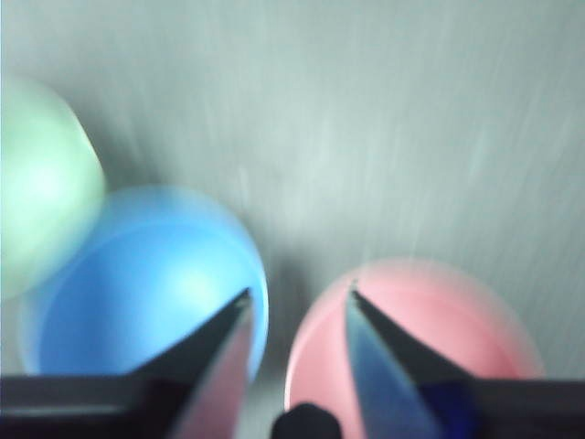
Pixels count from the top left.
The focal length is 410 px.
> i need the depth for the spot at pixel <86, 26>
447 millimeters
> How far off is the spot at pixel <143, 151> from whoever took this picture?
385 millimeters
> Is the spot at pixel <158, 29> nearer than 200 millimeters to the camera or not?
no
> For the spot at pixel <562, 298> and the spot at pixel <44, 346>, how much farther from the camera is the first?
85 millimeters
